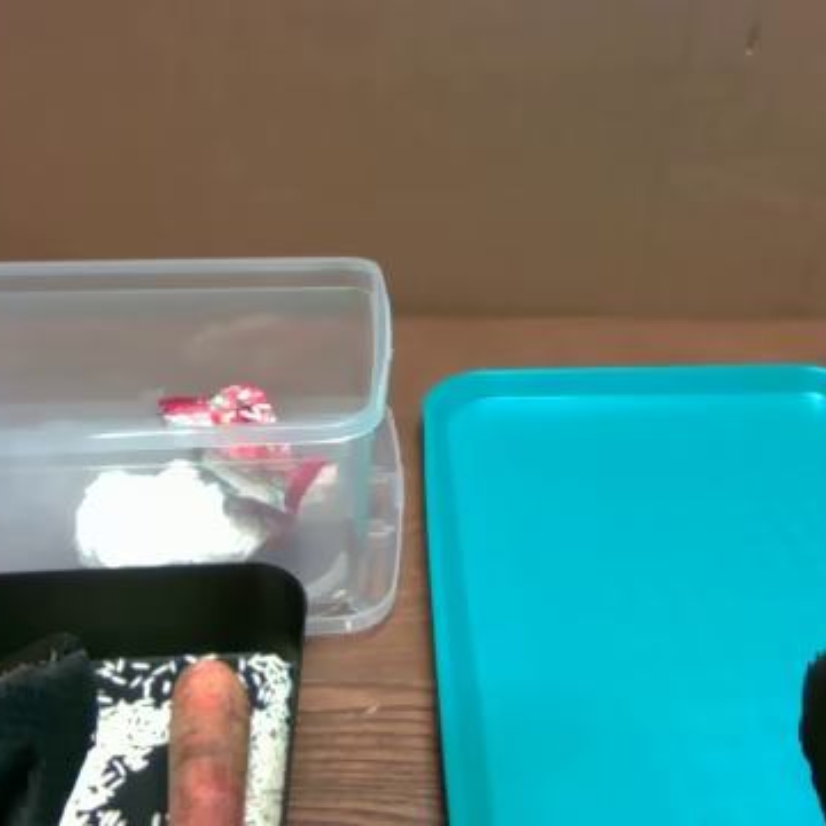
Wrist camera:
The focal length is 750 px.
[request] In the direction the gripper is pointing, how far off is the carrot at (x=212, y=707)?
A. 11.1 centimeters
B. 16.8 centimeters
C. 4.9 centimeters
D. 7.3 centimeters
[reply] A
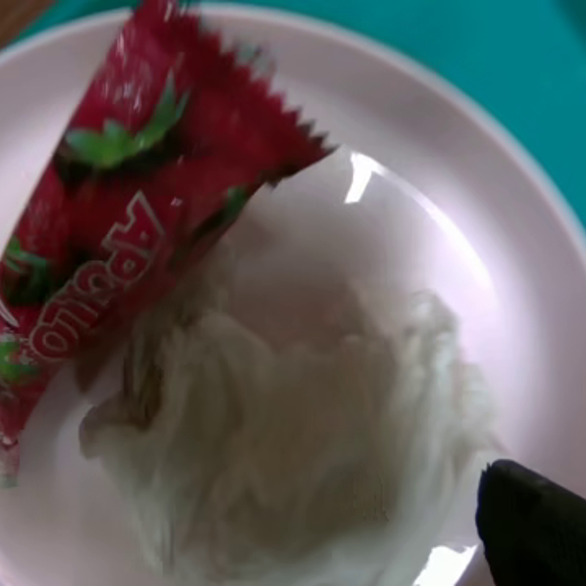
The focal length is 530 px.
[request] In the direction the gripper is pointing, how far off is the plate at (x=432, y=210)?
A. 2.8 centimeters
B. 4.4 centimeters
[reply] B
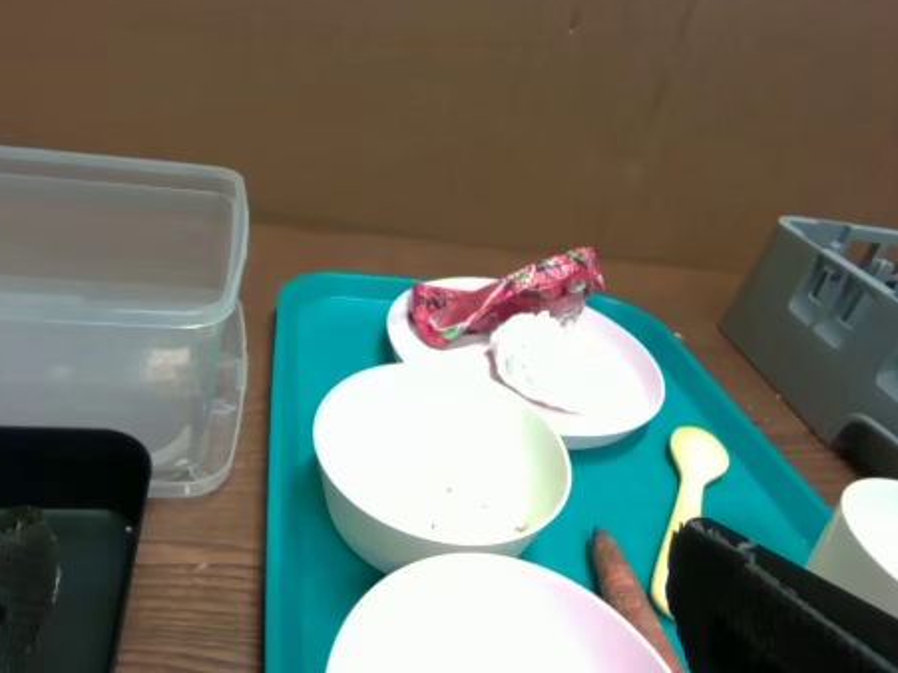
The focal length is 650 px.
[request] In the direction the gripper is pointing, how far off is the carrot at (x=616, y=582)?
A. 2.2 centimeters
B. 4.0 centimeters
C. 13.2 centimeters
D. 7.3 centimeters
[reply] C
